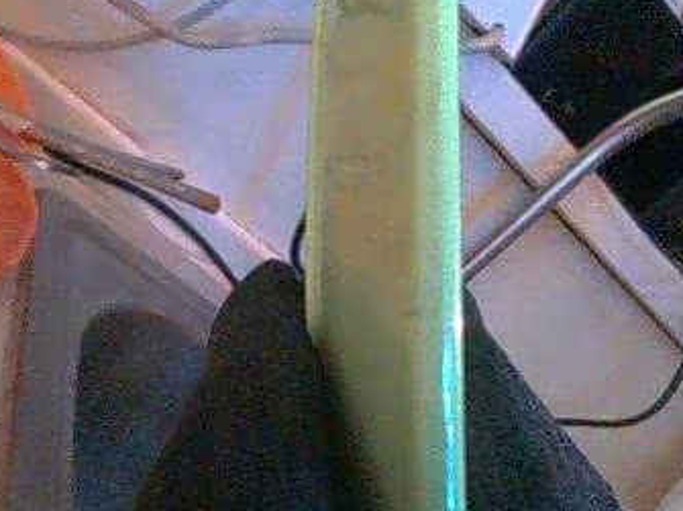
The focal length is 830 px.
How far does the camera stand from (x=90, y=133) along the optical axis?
505mm

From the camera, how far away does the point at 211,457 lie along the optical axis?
6.4cm

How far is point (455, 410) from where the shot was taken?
63mm

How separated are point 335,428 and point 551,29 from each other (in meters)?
0.64

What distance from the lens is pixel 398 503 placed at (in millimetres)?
65

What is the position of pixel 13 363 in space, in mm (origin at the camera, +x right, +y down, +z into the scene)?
(-127, 42, 308)

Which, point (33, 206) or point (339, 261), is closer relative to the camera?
point (339, 261)

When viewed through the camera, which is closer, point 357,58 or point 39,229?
point 357,58

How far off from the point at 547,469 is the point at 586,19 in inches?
25.76

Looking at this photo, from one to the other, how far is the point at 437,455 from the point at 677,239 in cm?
69.1

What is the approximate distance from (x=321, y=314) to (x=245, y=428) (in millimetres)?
16

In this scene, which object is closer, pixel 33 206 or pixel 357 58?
pixel 357 58

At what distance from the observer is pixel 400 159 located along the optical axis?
65mm

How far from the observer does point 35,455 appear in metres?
0.28

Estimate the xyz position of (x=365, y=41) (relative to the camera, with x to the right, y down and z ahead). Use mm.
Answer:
(2, -19, 73)

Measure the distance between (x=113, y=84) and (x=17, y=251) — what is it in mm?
190

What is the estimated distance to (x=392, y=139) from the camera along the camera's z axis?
6.7 cm

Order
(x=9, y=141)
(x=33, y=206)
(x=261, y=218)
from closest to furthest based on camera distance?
(x=9, y=141) < (x=33, y=206) < (x=261, y=218)

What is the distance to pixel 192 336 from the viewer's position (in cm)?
48.2

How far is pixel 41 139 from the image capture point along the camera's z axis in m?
0.30

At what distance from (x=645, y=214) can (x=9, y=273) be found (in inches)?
20.10

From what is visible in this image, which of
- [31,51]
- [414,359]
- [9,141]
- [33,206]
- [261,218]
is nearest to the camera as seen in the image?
[414,359]

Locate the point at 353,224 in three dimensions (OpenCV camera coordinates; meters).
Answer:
(0.001, -0.003, 0.072)
